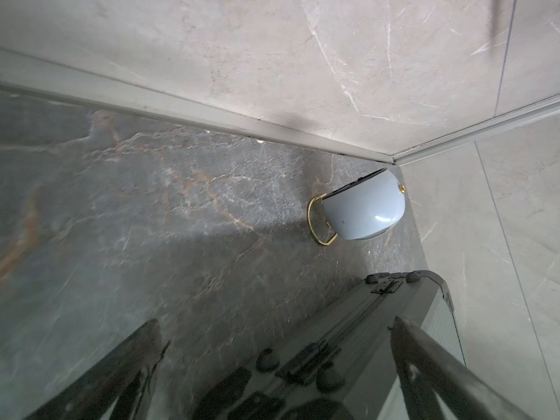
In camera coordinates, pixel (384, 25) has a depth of 19.6 centimetres.
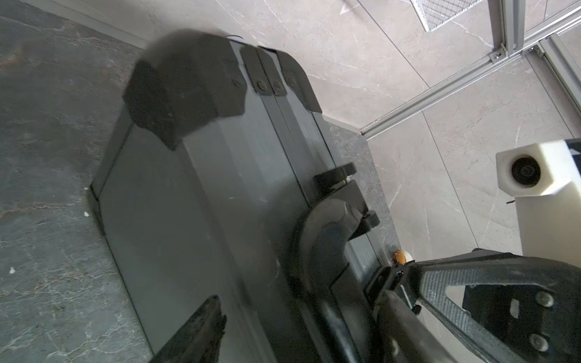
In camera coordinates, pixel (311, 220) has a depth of 9.4 centimetres.
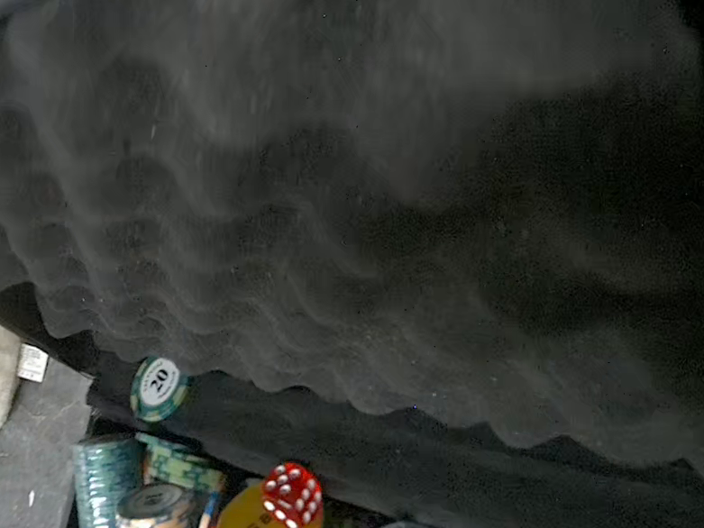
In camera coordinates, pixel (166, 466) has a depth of 29.3 centimetres.
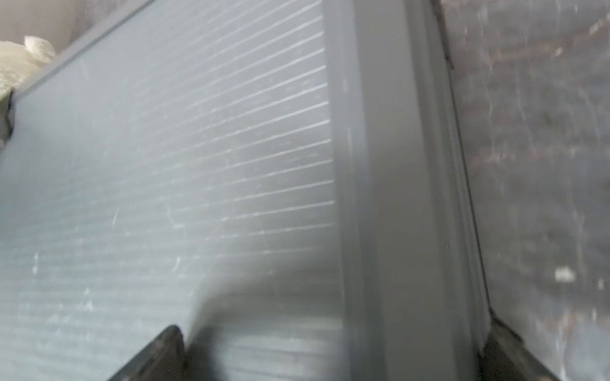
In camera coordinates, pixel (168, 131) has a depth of 12.7 centimetres.
